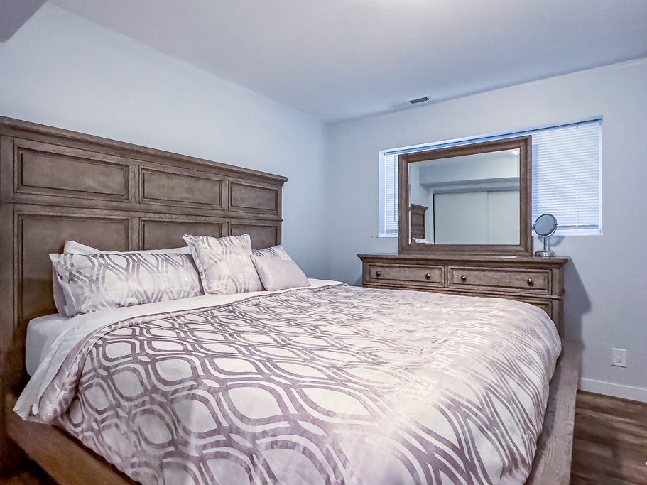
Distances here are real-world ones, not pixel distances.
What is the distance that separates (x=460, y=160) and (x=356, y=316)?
220 cm

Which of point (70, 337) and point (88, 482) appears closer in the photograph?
point (88, 482)

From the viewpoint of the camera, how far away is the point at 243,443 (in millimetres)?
816

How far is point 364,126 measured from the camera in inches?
153

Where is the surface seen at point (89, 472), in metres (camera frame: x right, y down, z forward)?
(-0.75, 0.74, 1.20)

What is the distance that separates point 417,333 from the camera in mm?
1389

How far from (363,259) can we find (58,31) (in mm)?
2635

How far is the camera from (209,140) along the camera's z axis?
9.41ft

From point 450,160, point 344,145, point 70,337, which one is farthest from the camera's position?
point 344,145

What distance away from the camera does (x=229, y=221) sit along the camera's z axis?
115 inches

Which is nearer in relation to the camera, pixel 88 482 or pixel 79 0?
pixel 88 482

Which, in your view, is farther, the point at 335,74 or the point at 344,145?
the point at 344,145

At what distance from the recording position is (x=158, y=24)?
2200 mm

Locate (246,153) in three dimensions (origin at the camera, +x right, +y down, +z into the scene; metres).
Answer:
(-0.65, -0.74, 3.17)

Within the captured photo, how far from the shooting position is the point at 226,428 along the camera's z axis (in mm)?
852

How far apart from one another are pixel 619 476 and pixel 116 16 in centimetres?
348

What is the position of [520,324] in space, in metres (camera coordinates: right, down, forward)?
(0.84, 0.35, 1.66)

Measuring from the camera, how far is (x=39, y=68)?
1965 mm

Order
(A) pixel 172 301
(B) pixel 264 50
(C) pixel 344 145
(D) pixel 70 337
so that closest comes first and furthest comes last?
1. (D) pixel 70 337
2. (A) pixel 172 301
3. (B) pixel 264 50
4. (C) pixel 344 145

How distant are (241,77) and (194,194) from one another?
102cm

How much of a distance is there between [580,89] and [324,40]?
1954 mm

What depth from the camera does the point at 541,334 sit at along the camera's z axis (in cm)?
177

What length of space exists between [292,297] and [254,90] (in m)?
1.94
